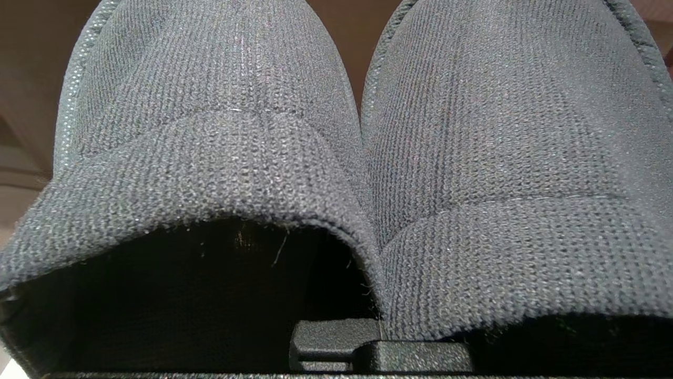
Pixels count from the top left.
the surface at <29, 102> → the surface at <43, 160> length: 15.9cm
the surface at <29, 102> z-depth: 74.2cm
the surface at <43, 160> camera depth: 83.3cm
